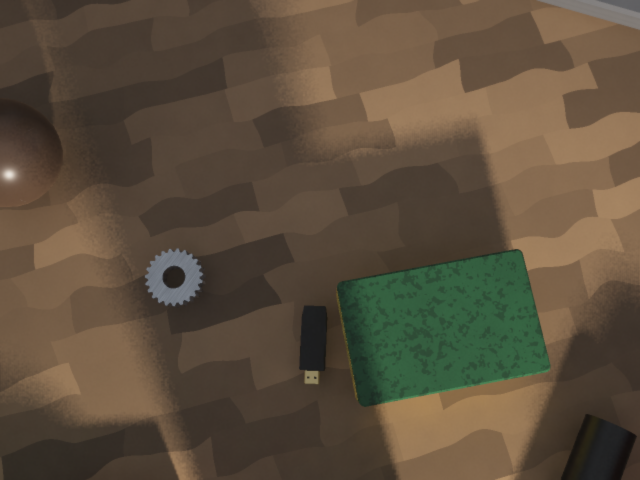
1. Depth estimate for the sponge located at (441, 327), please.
Its depth is about 12.1 inches.
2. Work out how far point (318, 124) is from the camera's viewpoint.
Depth: 14.3 inches.
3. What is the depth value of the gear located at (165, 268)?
I'd estimate 13.3 inches.
